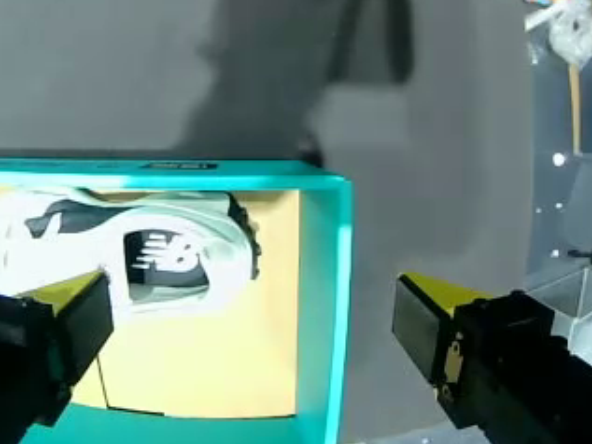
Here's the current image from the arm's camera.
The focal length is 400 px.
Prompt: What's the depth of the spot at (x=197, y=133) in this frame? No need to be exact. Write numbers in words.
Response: Three hundred forty-six millimetres.

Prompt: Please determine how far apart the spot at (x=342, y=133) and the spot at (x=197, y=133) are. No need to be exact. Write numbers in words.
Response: One hundred thirty-seven millimetres.

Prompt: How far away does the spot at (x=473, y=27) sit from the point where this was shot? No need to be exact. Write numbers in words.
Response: Three hundred sixty-six millimetres.

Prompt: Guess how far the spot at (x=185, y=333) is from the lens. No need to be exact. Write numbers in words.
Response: Three hundred seventy-nine millimetres.

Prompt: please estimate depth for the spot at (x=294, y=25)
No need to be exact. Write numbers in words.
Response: Three hundred thirty-eight millimetres.

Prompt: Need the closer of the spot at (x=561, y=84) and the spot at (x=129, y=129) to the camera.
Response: The spot at (x=129, y=129).

